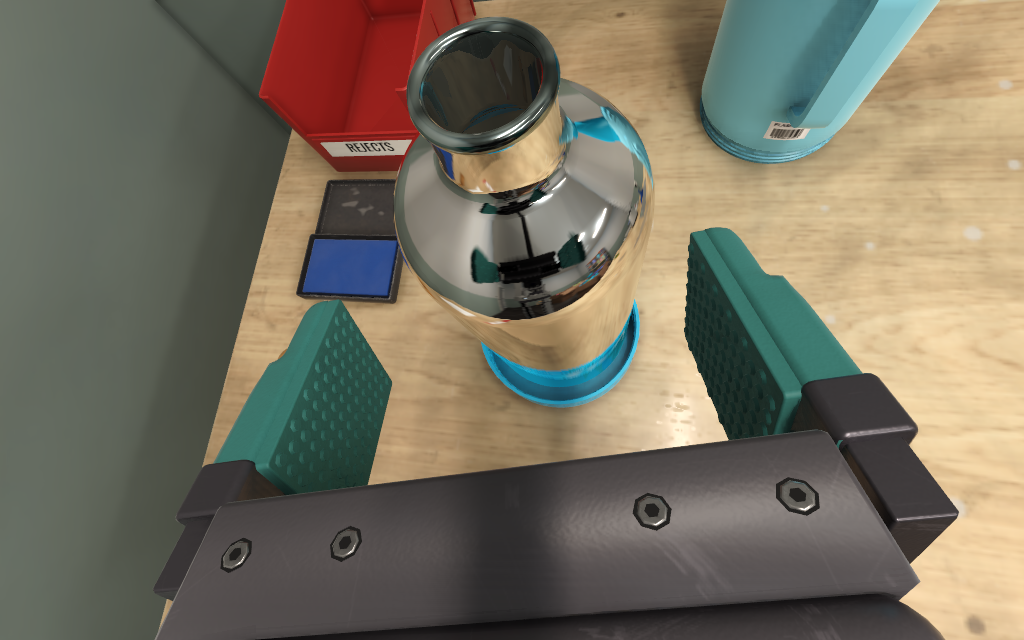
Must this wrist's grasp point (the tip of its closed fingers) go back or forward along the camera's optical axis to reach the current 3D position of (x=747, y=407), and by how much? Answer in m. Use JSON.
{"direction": "back", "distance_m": 0.039}

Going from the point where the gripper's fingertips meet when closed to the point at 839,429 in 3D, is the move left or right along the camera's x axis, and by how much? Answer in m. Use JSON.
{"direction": "right", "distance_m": 0.046}

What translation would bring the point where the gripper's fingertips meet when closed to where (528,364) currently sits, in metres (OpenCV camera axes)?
(0.008, 0.028, 0.142)

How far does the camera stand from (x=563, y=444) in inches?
15.73

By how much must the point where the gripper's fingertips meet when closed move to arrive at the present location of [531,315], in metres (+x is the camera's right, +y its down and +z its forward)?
(0.005, -0.001, 0.043)

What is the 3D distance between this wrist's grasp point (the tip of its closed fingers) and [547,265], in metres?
0.04

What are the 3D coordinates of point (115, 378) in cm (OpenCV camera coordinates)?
(-54.1, 8.0, 60.9)

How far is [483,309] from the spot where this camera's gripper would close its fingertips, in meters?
0.05

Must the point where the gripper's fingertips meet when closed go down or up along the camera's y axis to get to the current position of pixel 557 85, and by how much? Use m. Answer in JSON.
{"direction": "up", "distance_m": 0.066}

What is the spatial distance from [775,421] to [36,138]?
2.521ft

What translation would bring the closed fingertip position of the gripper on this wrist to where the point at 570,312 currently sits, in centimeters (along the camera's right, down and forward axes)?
(2.1, -0.2, 4.7)

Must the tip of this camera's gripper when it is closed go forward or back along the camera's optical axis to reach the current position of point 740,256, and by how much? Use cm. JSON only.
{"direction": "back", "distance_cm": 3.1}

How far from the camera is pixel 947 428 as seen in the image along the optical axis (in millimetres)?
349

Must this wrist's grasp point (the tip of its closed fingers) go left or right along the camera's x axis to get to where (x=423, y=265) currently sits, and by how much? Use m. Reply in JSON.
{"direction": "left", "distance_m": 0.038}

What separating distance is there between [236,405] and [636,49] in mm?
582

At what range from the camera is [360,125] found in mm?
537

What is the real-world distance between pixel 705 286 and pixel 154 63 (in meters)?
0.85

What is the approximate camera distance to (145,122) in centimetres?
63.0

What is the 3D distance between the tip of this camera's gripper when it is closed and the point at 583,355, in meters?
0.14

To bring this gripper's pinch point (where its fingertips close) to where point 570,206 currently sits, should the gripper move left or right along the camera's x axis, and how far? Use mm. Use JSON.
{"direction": "right", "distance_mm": 18}
